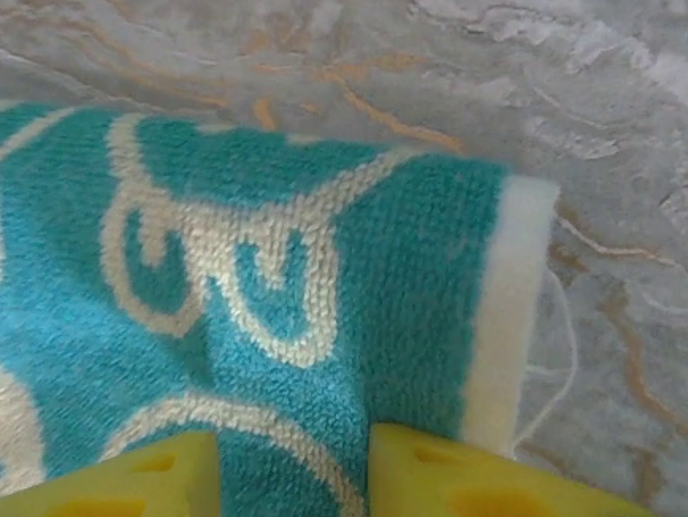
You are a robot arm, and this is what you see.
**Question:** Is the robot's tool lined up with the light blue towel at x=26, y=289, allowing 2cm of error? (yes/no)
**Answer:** no

